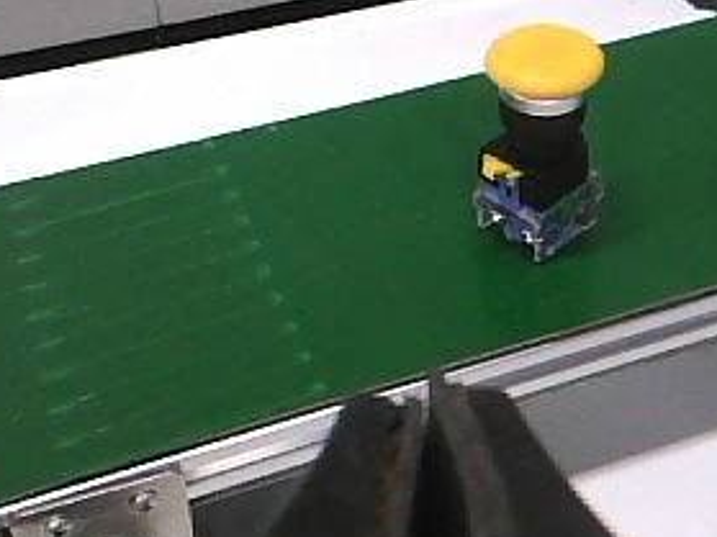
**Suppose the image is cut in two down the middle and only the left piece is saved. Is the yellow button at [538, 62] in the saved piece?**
No.

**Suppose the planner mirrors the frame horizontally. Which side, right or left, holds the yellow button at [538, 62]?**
Left.

